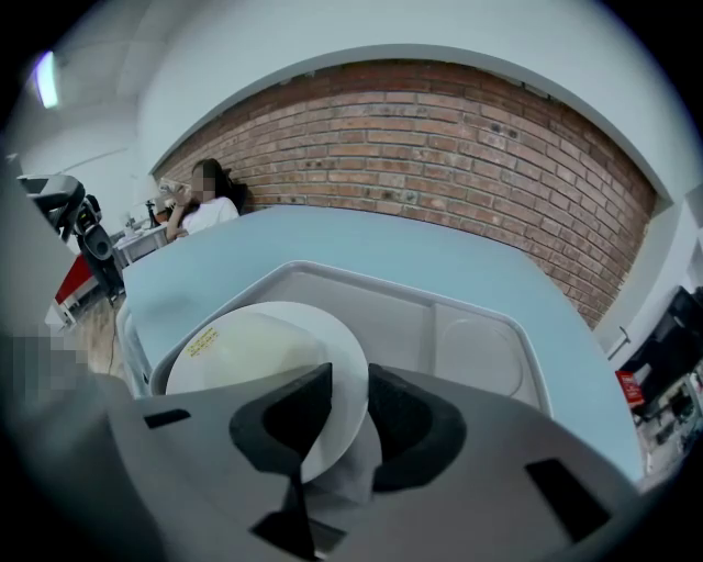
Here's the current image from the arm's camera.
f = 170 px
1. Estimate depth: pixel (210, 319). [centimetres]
About 13.8 cm.
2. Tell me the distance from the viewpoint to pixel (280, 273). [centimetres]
About 22.2 cm.
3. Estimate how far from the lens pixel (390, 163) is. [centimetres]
About 59.5 cm.
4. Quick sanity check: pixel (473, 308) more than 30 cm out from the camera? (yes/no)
No.
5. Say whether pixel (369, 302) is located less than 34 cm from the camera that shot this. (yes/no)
Yes.
